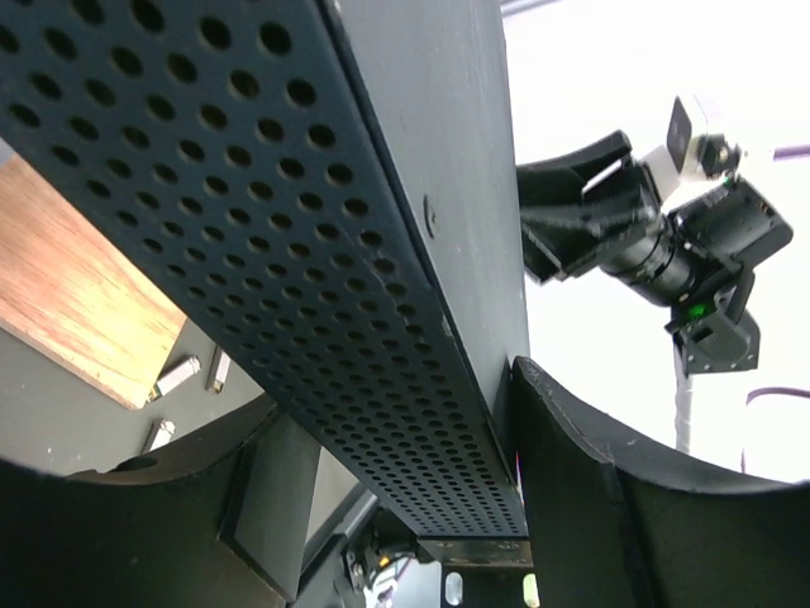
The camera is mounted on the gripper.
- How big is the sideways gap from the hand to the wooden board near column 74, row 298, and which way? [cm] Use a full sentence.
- The lateral offset of the wooden board near column 74, row 298 from the gripper fingertips is 23.5 centimeters to the left.
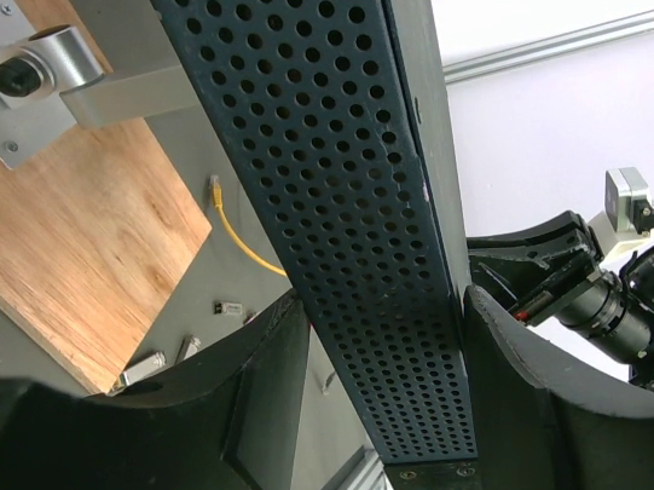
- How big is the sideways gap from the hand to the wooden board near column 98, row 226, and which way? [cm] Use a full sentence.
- The lateral offset of the wooden board near column 98, row 226 from the gripper fingertips is 23.9 centimeters to the left.
